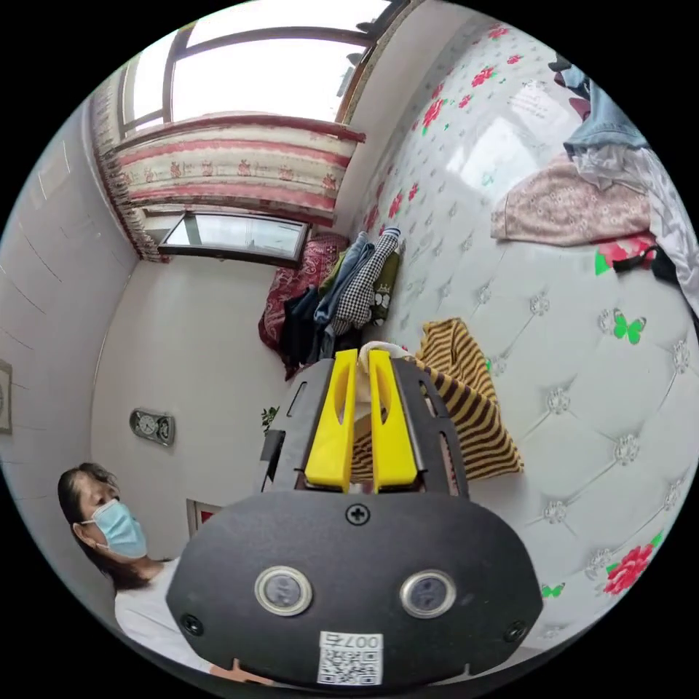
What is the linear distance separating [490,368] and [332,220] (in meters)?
1.819

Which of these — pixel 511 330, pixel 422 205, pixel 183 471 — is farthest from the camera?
pixel 183 471

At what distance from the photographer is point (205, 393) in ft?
5.285

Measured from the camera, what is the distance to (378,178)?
1168mm

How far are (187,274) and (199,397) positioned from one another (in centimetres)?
137.5

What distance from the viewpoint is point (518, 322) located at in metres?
0.267

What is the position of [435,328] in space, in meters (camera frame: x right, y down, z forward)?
(0.214, -0.062, 0.476)

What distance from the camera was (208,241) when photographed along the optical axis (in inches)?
62.46

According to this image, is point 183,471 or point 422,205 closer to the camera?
point 422,205

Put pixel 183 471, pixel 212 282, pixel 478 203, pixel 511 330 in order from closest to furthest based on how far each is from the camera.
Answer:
pixel 511 330
pixel 478 203
pixel 183 471
pixel 212 282

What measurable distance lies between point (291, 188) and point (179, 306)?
161.5 centimetres

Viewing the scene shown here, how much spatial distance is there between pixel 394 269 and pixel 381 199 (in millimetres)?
755

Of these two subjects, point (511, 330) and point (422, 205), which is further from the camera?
point (422, 205)

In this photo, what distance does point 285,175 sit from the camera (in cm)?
119.2

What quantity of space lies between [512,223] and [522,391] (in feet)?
0.953

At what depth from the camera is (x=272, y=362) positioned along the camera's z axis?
1.878 m

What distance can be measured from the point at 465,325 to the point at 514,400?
0.188 meters

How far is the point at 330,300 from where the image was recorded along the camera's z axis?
28.31 inches

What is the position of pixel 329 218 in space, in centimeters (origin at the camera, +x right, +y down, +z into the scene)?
(-16.4, -118.8, 157.1)

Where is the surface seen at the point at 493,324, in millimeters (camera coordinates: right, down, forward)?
(265, -54, 318)

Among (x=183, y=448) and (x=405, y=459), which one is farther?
(x=183, y=448)

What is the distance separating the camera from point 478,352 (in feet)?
1.111

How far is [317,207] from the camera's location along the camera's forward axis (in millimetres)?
1424
